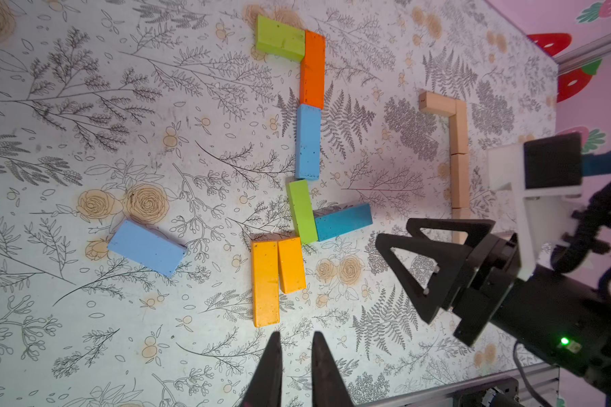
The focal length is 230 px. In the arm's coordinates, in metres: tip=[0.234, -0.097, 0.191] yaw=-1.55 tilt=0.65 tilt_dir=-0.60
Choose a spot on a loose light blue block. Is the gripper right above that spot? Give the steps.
Loose light blue block: at (147, 246)
Where the gripper would land: (234, 266)
Error right in the picture ≈ -0.083 m
Error up in the picture ≈ 0.025 m
Picture right, in the arm's axes = (cos(yaw), sin(yaw)) = (cos(-1.55), sin(-1.55)) = (0.021, -1.000)
Picture up, in the arm's axes = (-sin(yaw), cos(yaw)) = (1.000, 0.021)
Move = error right * picture right + error up * picture up = -0.083 * (0.021, -1.000) + 0.025 * (1.000, 0.021) = (0.023, 0.084) m
Target = tip + move = (0.234, -0.097) + (0.023, 0.084) = (0.257, -0.013) m
Length of the move = sqrt(0.023^2 + 0.084^2) = 0.087 m
Lined up (within 0.02 m)? 0.087 >= 0.02, so no
